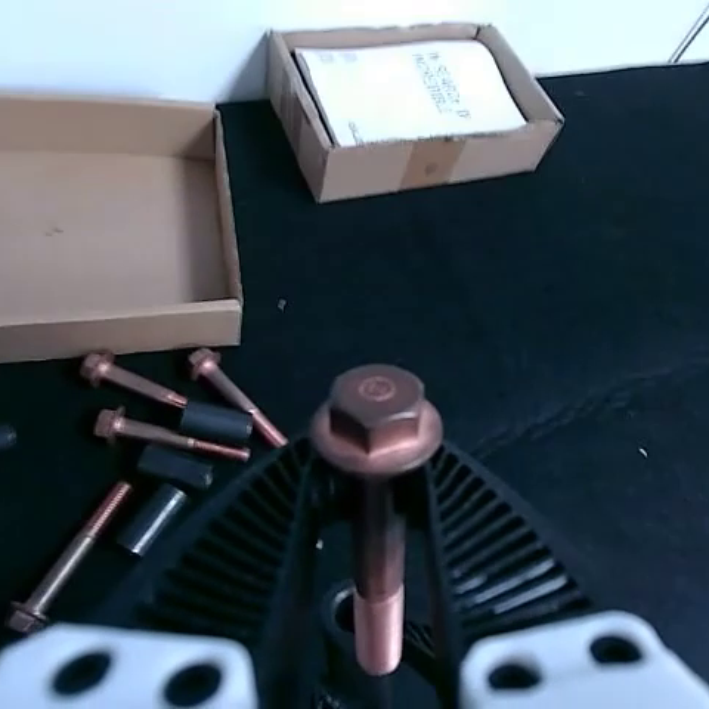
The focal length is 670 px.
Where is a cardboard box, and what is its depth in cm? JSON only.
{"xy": [374, 169], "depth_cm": 43.9}
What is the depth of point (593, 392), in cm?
43.0
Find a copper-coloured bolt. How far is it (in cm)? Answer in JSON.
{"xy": [204, 361], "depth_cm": 34.9}
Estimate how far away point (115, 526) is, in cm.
31.3
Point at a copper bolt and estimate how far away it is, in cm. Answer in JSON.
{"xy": [112, 424], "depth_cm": 32.1}
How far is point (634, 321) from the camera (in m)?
0.47
